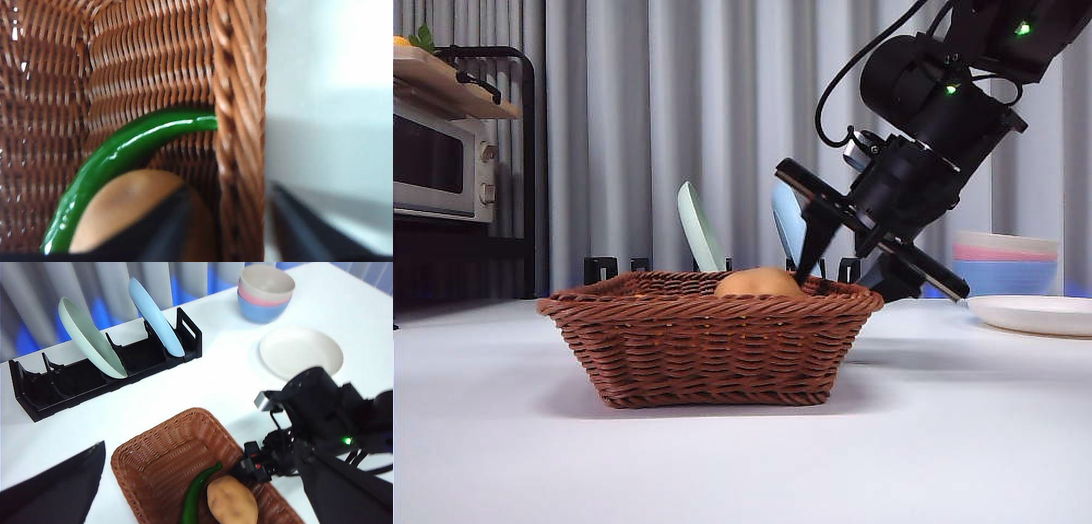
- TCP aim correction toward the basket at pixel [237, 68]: right by 0.002 m / up by 0.050 m
